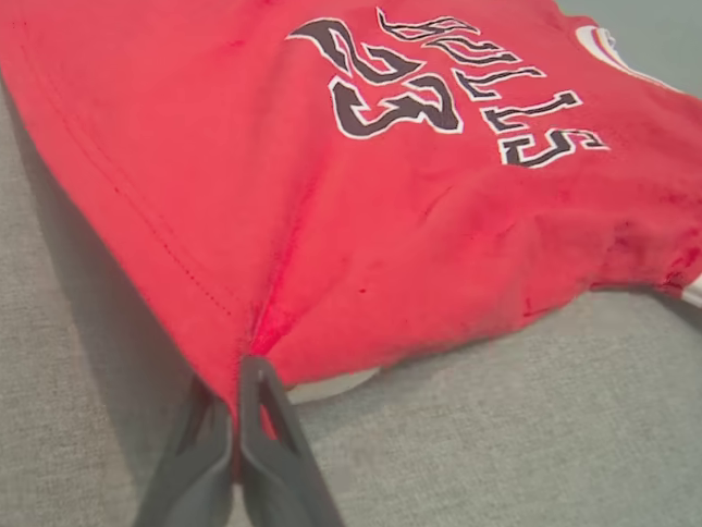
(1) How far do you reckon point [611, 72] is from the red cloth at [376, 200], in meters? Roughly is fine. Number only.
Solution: 0.23
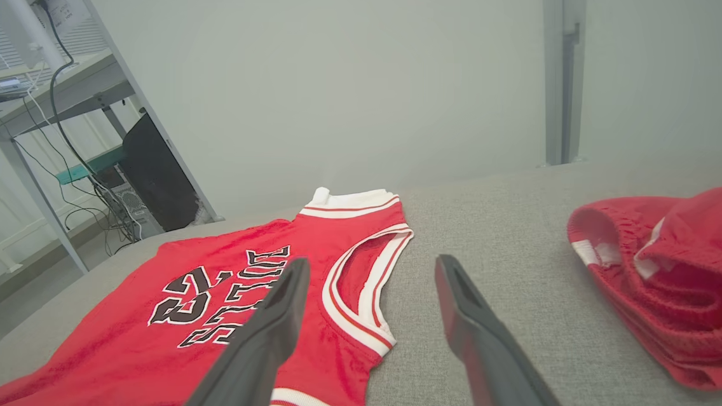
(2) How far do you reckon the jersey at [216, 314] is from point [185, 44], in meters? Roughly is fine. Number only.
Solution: 0.67
